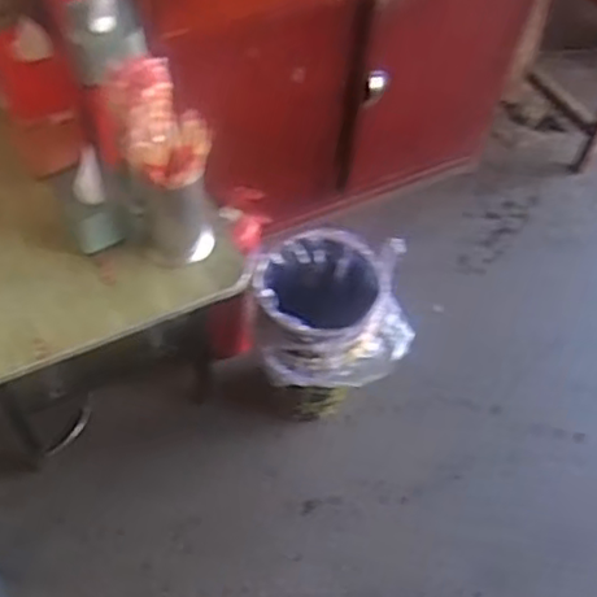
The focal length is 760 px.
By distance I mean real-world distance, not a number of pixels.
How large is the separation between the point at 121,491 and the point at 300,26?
912mm

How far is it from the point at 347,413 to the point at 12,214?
75.2 cm

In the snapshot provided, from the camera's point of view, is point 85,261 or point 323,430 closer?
point 85,261

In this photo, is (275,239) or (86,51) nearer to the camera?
(86,51)

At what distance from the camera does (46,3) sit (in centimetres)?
141.9

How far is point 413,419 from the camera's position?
5.200ft

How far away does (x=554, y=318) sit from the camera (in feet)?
5.797

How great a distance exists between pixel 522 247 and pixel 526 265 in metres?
0.058

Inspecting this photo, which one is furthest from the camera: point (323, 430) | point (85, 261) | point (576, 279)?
point (576, 279)

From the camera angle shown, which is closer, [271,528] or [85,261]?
[85,261]

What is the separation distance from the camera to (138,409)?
1.514 m

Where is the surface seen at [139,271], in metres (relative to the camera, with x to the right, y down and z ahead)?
(-0.261, -0.035, 1.246)

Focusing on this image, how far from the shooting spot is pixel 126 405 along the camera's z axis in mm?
1505

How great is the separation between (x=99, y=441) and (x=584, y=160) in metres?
1.367

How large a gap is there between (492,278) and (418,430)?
44.8 cm

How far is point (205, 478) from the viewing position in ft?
4.781

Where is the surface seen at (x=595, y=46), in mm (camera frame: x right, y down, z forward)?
(725, -596, 2117)

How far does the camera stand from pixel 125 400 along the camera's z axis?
1.512 metres

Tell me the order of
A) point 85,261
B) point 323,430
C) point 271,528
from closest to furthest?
point 85,261
point 271,528
point 323,430

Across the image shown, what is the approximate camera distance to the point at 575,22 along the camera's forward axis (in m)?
2.081

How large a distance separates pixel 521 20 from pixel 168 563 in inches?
55.79

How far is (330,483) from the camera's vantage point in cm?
149.4

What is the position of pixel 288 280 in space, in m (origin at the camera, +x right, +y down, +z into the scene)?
(-0.022, -0.021, 1.402)
